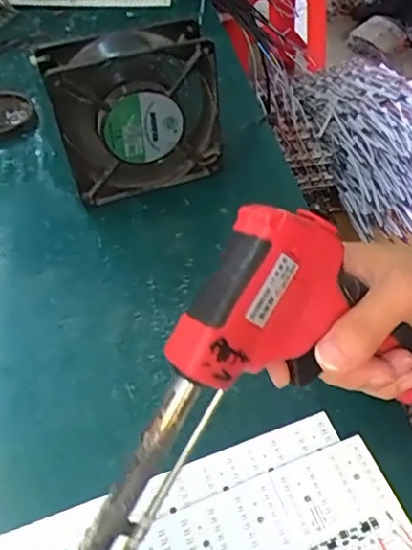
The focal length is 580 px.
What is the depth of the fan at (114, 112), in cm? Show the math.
Edge pixels: (56, 122), (217, 79)
Physical size ~ 13.0 cm
Size in the image = sqrt((217 - 56)**2 + (122 - 79)**2) = 167 px
Distance = focal length * physical size / size in the image = 580 * 13.0 / 167 = 45.1 cm
